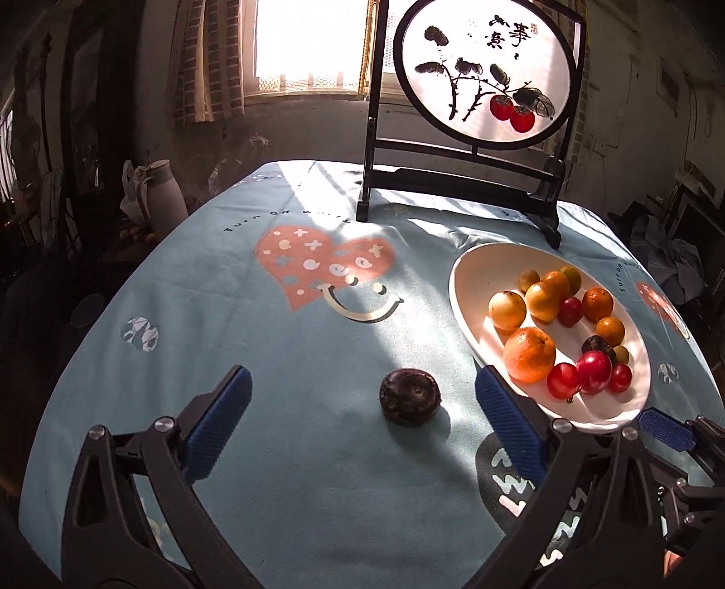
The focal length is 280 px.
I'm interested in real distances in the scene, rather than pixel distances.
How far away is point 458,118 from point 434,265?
26.1 centimetres

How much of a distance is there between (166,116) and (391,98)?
94.8 centimetres

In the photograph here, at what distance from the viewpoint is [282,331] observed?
0.22 metres

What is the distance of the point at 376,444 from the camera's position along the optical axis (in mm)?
162

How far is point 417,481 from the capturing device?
143mm

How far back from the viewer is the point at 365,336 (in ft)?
0.76

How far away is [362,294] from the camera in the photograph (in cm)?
27.1

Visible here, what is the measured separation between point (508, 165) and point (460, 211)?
12.4 cm

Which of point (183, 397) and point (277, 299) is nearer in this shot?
point (183, 397)

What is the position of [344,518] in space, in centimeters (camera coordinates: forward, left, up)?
(12.2, 1.1, -13.7)

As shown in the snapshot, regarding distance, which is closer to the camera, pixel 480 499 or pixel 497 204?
pixel 480 499

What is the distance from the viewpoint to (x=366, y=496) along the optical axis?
0.14 m

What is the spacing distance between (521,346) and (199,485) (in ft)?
0.81

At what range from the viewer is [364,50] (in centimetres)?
71.8

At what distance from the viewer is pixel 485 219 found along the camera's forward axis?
0.43m

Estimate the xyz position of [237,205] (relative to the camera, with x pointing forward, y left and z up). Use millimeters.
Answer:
(388, 193, 128)

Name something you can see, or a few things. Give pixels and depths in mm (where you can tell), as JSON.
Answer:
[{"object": "bench", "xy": [272, 453], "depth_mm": 149}, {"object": "window", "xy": [308, 45]}]

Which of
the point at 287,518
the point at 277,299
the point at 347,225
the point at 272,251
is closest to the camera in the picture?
the point at 287,518
